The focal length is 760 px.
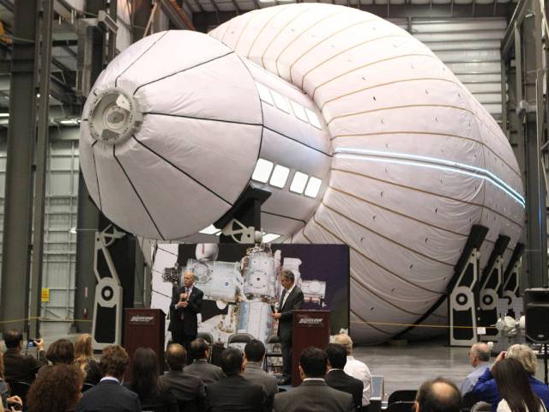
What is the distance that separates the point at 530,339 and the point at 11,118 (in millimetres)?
15359

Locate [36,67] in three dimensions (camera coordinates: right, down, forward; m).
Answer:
(-6.45, -3.75, 20.71)

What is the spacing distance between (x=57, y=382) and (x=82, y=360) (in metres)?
2.96

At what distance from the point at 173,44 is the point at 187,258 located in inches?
141

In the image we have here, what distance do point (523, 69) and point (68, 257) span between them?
2076 centimetres

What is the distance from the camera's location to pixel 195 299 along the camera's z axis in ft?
38.0

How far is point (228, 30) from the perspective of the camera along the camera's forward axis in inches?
676

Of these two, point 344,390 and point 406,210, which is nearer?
point 344,390

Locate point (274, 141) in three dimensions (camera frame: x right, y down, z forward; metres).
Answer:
(0.01, -1.10, 12.92)

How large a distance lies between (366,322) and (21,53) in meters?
12.1

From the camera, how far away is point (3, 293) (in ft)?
64.4

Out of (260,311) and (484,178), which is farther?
(484,178)

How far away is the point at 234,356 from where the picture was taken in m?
6.05

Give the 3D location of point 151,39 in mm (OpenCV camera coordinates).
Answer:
(-2076, -2814, 12857)

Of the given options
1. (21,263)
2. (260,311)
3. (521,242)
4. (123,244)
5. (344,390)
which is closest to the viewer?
(344,390)

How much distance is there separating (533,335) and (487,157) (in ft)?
27.1

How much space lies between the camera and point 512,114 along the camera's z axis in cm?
3454

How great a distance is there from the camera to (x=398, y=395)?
22.6ft

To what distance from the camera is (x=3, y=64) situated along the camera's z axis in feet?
69.8

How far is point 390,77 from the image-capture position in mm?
15750

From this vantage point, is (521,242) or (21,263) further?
(521,242)

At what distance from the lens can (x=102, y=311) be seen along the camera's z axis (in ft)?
48.5

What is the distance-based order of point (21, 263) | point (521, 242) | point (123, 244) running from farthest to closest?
1. point (521, 242)
2. point (21, 263)
3. point (123, 244)
